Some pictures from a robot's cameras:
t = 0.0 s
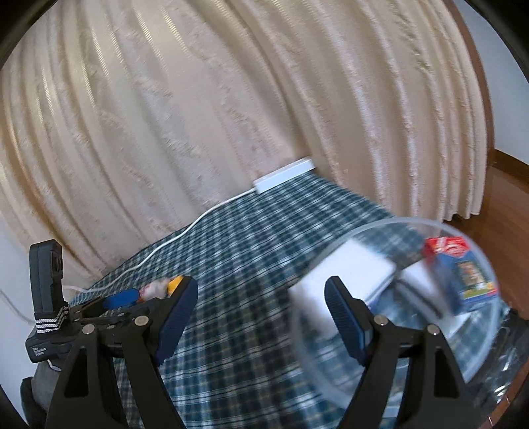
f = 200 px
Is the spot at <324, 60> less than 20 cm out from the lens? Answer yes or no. no
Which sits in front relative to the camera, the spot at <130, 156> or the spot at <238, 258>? the spot at <238, 258>
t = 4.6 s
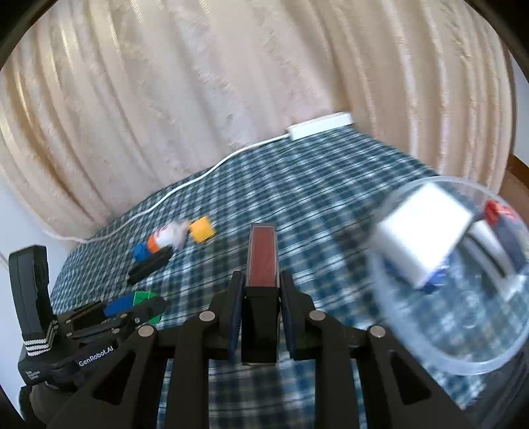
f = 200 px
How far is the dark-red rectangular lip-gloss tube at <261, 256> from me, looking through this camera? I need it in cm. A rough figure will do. 12 cm
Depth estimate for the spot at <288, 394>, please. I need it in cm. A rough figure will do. 12 cm
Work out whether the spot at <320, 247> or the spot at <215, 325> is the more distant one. the spot at <320, 247>
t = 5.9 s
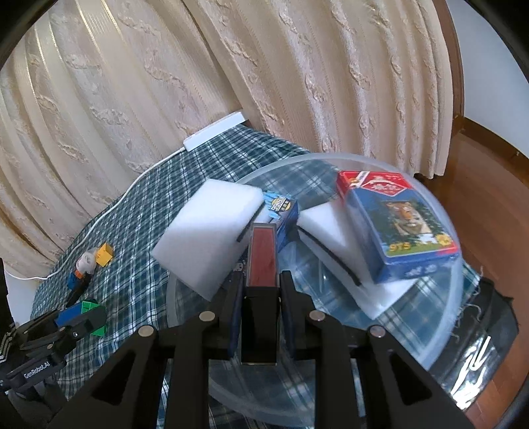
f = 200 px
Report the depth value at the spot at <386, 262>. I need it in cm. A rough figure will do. 8 cm
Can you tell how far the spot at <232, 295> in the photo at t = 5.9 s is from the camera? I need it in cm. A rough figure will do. 10 cm
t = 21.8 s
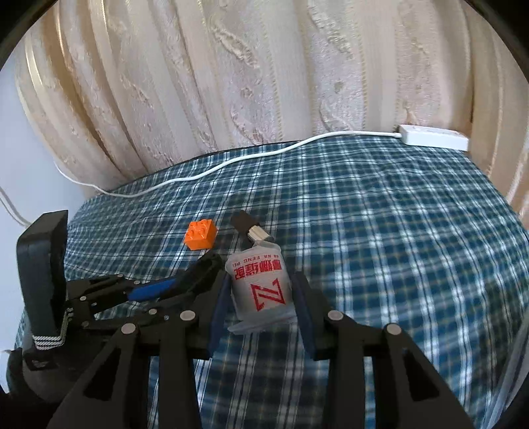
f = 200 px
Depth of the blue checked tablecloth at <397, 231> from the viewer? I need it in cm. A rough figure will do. 18 cm
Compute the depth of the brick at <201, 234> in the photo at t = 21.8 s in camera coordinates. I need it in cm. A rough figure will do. 23 cm
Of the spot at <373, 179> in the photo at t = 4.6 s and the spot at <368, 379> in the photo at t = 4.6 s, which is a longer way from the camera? the spot at <373, 179> in the photo at t = 4.6 s
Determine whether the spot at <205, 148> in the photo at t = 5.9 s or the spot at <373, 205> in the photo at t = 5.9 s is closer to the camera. the spot at <373, 205> in the photo at t = 5.9 s
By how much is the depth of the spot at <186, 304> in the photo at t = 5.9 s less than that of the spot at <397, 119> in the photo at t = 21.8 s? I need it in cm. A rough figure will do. 14 cm
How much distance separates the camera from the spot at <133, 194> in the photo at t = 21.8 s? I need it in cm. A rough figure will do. 42 cm
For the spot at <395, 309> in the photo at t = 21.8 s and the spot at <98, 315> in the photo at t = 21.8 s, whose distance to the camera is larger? the spot at <98, 315> in the photo at t = 21.8 s
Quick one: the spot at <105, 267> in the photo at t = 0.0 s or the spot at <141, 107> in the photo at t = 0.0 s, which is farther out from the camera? the spot at <105, 267> in the photo at t = 0.0 s
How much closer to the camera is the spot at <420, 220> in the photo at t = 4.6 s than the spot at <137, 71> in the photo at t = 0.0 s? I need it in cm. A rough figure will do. 20 cm
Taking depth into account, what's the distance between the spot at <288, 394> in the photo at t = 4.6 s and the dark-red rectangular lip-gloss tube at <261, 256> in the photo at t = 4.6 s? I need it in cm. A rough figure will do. 12 cm
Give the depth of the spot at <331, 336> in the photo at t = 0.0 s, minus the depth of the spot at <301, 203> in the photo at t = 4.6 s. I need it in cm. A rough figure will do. -13 cm
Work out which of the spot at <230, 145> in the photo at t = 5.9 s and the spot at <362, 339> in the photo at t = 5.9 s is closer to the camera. the spot at <362, 339> in the photo at t = 5.9 s
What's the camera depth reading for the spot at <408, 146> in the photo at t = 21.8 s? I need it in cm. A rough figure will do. 29 cm
